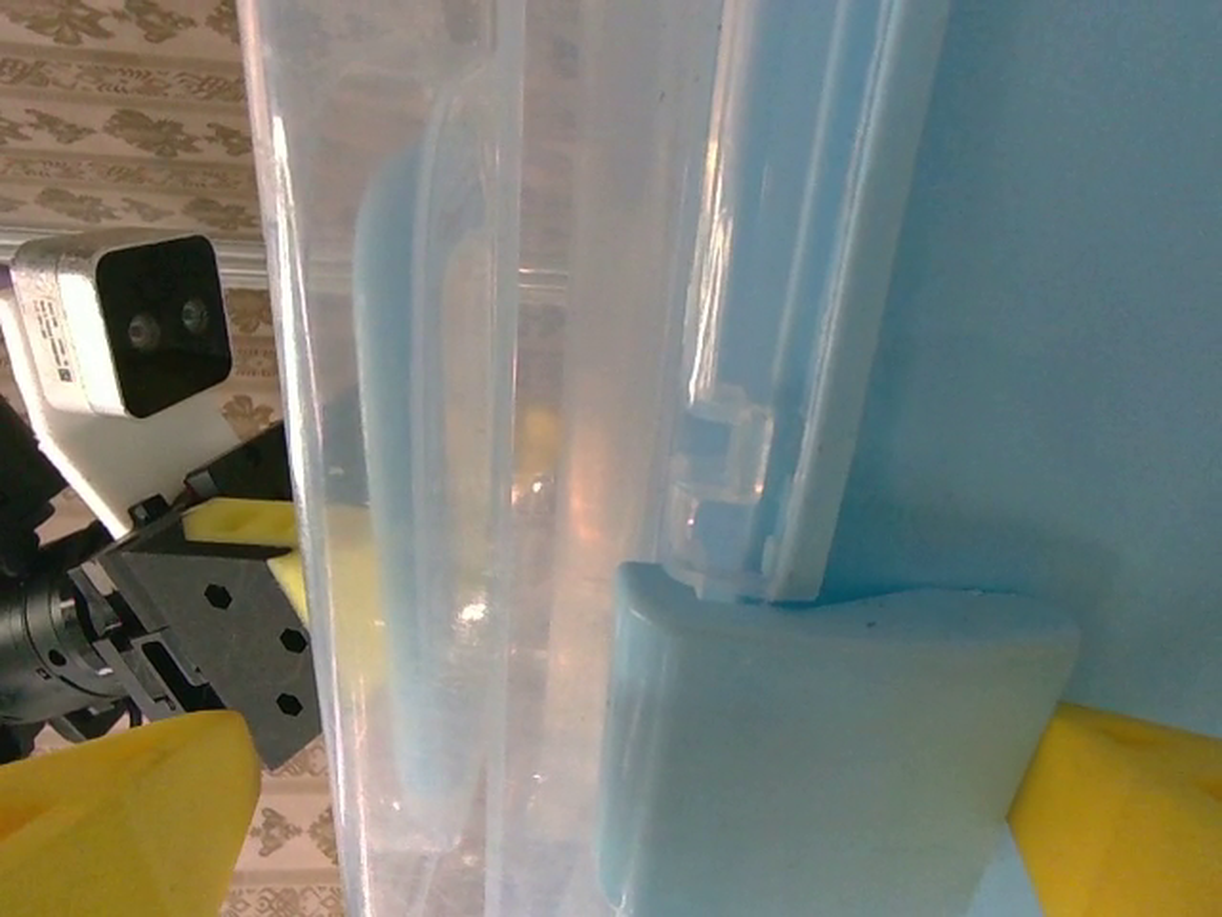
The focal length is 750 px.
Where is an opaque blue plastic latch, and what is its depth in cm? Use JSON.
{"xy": [821, 746], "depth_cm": 7.8}
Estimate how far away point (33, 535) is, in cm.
22.6
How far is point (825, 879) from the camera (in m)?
0.09
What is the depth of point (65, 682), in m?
0.22
